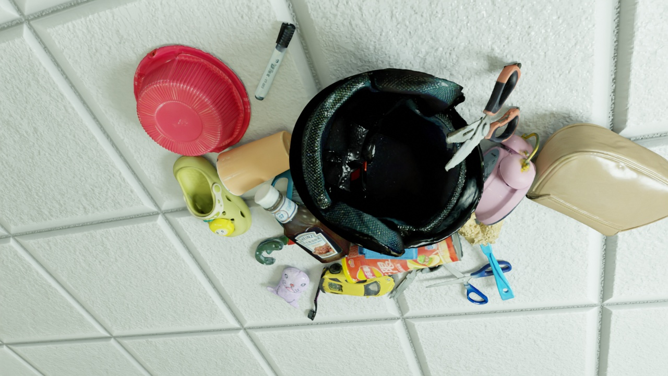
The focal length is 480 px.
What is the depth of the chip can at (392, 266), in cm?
88.5
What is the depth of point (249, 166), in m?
0.75
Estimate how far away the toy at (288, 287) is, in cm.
101.8
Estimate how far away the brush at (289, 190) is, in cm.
84.2
